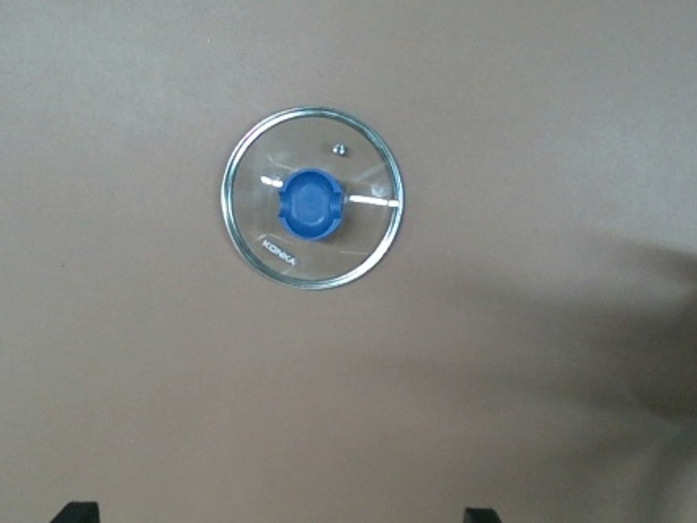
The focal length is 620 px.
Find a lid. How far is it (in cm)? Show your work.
Location: (310, 191)
Opposite edges: (312, 108), (312, 288)
Span in the image = 288 - 108 = 180 px
Real span ~ 16.9 cm
Distance from the camera = focal length * real span / span in the image = 620 * 16.9 / 180 = 58.2 cm
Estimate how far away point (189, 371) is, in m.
0.632
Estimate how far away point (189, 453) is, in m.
0.653
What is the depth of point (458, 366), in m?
0.626
